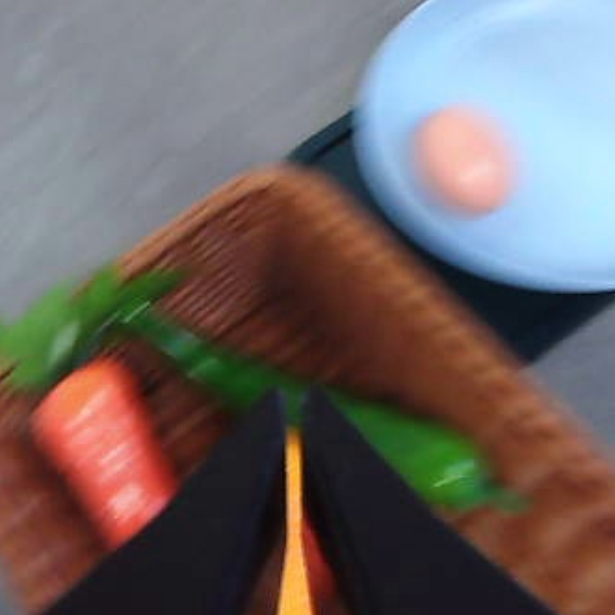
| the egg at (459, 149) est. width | 4.4 cm |
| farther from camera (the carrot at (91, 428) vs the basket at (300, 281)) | The basket |
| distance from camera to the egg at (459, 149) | 40.6 cm |
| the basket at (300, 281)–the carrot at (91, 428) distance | 11.9 cm |
